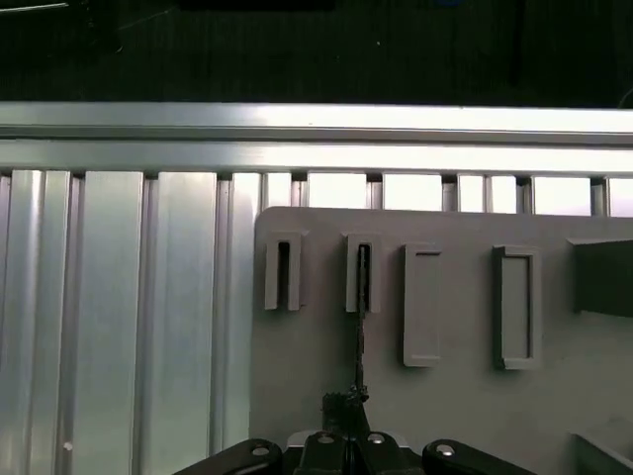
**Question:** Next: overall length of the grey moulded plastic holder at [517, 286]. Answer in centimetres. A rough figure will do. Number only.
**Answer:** 6

